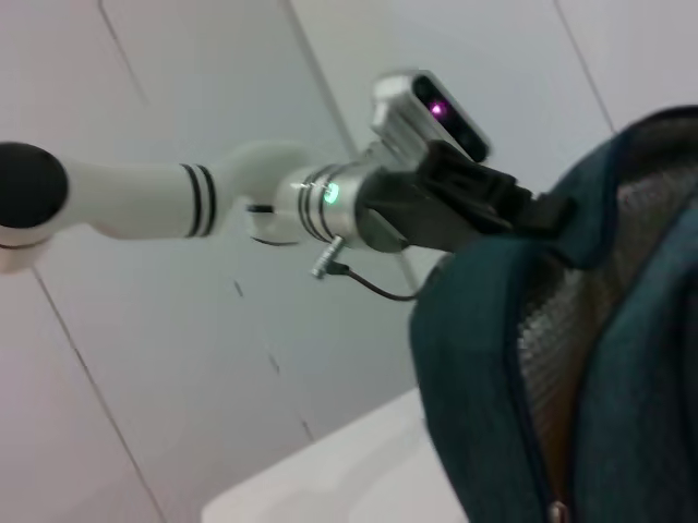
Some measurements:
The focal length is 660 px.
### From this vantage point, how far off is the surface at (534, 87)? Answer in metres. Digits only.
0.781

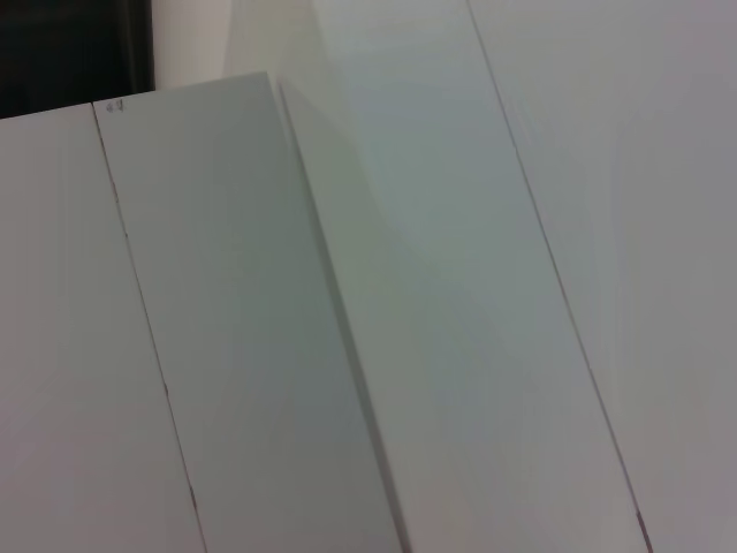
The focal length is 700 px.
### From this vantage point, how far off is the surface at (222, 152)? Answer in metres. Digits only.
1.419

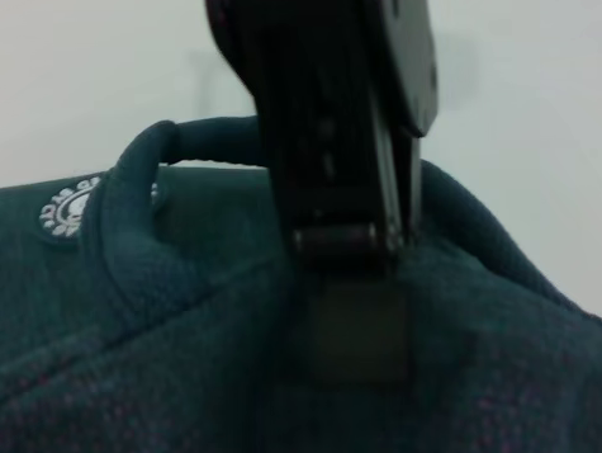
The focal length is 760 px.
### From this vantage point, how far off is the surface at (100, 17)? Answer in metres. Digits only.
0.437

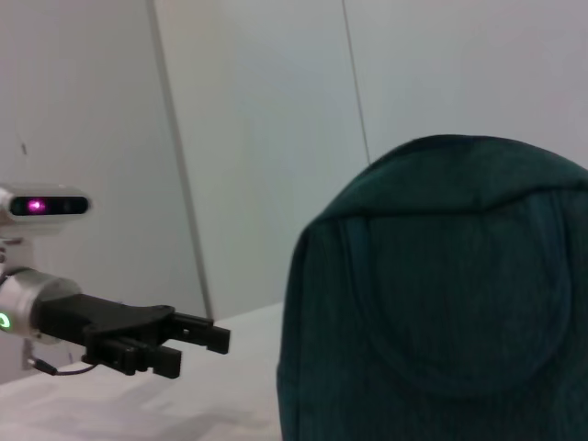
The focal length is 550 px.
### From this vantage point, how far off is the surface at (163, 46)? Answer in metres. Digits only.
1.352

